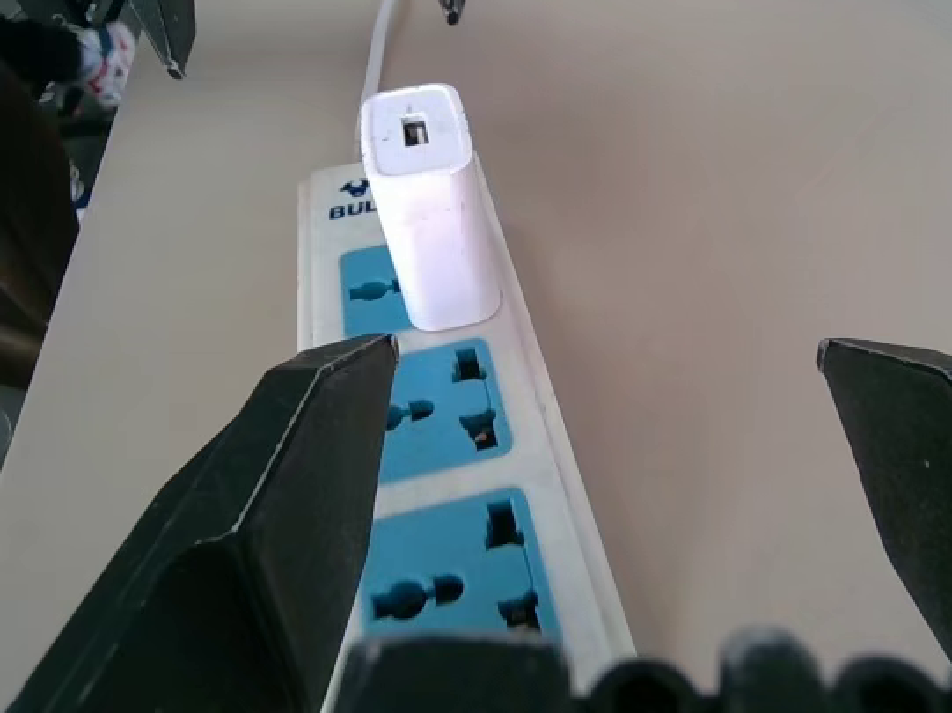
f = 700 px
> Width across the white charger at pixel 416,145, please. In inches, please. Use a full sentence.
The breadth of the white charger at pixel 416,145 is about 0.9in.
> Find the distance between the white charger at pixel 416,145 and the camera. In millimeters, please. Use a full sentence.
The depth of the white charger at pixel 416,145 is 155mm.
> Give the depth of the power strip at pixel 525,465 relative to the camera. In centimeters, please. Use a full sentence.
The power strip at pixel 525,465 sits 14.9cm from the camera.
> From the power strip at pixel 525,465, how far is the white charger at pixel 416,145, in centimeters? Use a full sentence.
The distance separating the power strip at pixel 525,465 and the white charger at pixel 416,145 is roughly 7.4cm.
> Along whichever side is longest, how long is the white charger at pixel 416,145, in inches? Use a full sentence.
Taking its longest dimension, the white charger at pixel 416,145 measures about 2.3in.
